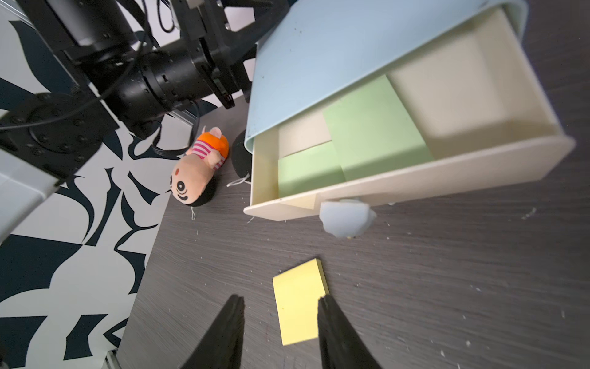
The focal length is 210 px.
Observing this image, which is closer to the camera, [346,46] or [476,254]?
[346,46]

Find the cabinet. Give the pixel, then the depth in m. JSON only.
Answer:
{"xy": [319, 64], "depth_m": 0.148}

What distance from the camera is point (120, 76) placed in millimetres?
204

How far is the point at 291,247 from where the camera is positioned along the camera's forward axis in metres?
0.315

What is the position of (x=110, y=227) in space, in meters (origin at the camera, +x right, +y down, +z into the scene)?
(-0.528, 0.118, 0.625)

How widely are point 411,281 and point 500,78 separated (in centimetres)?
17.0

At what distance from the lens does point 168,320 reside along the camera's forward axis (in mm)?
464

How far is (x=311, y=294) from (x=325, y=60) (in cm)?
23.7

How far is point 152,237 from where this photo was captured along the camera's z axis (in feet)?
2.345

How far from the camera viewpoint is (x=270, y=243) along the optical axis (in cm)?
34.5

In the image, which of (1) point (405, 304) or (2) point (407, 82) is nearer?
(2) point (407, 82)

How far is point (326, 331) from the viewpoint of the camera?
71mm

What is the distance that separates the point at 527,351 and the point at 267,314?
261 millimetres

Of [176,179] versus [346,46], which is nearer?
[346,46]

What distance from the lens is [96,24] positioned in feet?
0.587

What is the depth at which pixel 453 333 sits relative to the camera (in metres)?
0.176

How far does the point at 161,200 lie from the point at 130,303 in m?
0.311

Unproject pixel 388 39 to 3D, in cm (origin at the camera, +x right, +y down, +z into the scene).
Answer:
(5.9, -7.8, 11.8)
